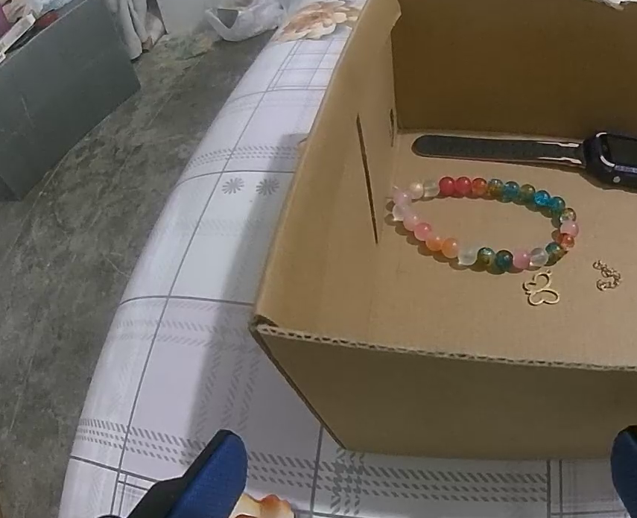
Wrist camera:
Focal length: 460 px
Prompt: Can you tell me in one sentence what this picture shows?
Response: An open cardboard box holding a beaded bracelet, a dark-strapped watch and a small piece of chain sits on a checked cloth, with blue gripper tips at the bottom edge.

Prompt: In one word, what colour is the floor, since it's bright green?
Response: Grey

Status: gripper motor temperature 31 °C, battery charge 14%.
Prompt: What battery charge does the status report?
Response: The battery charge is reported as 14%.

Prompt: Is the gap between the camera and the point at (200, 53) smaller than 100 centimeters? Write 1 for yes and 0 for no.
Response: 0

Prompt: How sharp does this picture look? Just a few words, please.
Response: Slightly soft and grainy.

